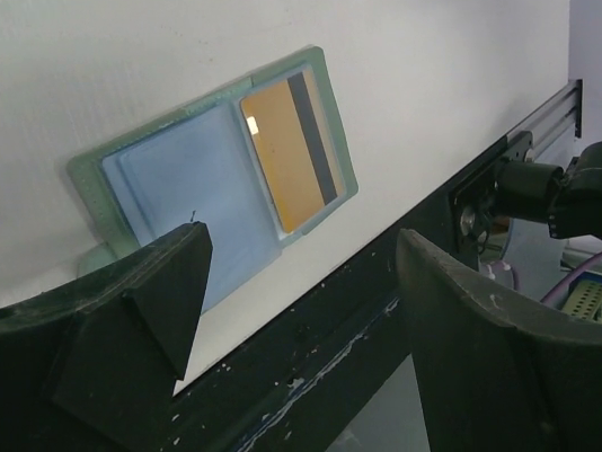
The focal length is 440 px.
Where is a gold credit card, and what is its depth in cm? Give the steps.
Pixel: (283, 114)
Opposite edges: (274, 83), (317, 212)
Span in the image = sqrt((317 - 274)^2 + (212 - 83)^2) = 136 px
Real span ≈ 8.6 cm
Distance from the camera = focal length * real span / span in the image = 440 * 8.6 / 136 = 27.8 cm
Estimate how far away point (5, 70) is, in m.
0.163
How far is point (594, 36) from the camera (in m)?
0.624
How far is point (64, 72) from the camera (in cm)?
17.7
